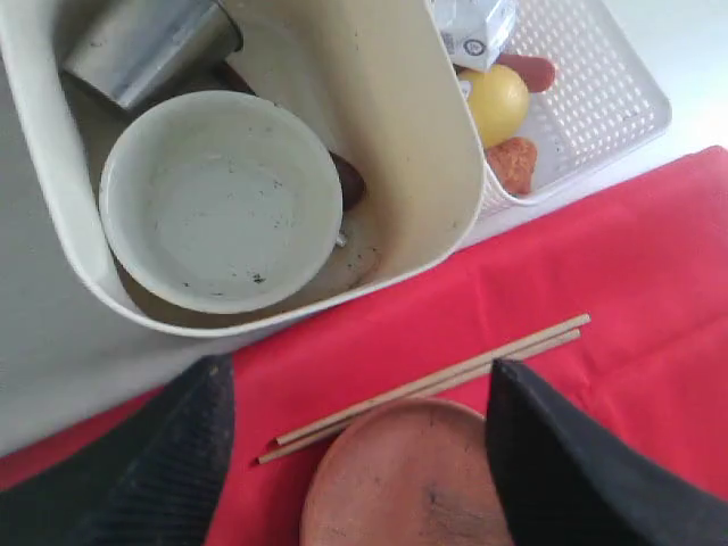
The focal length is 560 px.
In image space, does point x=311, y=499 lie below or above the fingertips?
below
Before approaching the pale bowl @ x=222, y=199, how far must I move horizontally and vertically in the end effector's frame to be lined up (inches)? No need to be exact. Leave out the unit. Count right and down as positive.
(-4, 1)
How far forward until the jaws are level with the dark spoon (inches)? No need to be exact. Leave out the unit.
10
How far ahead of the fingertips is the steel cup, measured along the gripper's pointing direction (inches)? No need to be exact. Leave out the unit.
9
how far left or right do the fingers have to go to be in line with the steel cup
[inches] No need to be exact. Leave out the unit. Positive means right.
-5
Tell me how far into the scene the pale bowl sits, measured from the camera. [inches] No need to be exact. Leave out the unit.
14
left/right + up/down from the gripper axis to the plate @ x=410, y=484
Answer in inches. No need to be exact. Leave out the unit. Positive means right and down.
(1, 7)
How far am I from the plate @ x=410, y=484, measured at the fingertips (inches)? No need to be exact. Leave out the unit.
10
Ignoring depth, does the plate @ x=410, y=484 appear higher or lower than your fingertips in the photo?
lower
